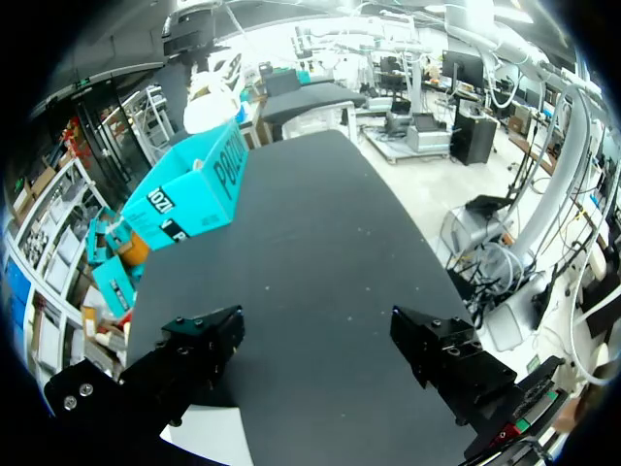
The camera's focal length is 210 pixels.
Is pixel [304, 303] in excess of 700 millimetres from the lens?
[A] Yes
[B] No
B
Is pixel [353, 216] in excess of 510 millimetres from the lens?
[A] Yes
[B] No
B
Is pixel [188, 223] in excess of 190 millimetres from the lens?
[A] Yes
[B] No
A
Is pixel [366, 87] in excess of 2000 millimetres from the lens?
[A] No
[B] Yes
B
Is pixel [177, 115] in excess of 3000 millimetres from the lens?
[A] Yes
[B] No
B
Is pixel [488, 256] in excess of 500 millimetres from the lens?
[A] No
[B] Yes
B
